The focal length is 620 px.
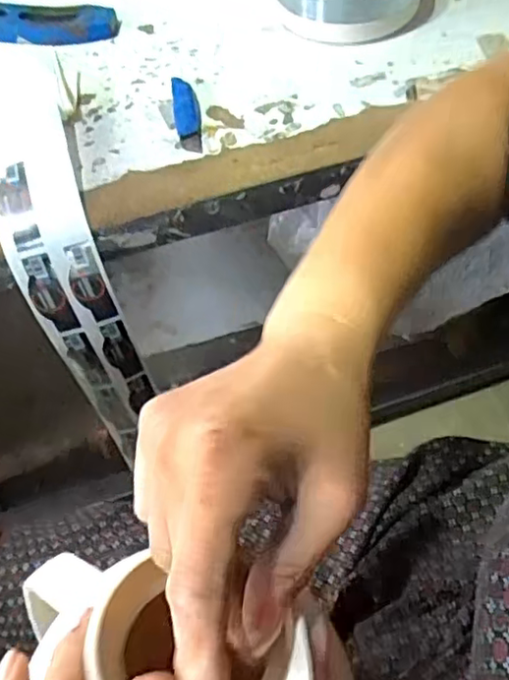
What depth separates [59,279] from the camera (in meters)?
0.537

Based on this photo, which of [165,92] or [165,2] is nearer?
[165,92]

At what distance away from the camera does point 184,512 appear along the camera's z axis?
0.657ft

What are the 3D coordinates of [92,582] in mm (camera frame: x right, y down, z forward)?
(-80, 120, 319)

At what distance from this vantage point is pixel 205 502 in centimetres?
19.6

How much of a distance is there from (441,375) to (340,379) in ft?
2.573

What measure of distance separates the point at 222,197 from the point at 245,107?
0.106 meters

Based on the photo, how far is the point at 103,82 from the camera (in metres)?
0.625

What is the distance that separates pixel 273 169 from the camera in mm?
535

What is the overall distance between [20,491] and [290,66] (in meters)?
0.723

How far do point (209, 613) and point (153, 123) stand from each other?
0.487 m

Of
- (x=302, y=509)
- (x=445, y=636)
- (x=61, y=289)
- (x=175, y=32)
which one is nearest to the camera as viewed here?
(x=302, y=509)

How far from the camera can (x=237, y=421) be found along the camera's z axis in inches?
8.04

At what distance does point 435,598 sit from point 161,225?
354mm

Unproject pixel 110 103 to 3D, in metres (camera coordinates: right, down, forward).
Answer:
(-0.139, -0.229, 0.602)

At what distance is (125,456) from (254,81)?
44.5 cm

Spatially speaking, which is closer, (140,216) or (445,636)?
(445,636)

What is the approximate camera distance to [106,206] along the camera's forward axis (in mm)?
518

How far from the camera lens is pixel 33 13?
26.68 inches

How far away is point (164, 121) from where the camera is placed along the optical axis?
0.580 meters

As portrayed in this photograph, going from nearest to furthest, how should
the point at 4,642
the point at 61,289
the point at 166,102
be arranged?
the point at 4,642, the point at 61,289, the point at 166,102

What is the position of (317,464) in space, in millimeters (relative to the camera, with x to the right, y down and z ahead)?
(22, 43, 217)
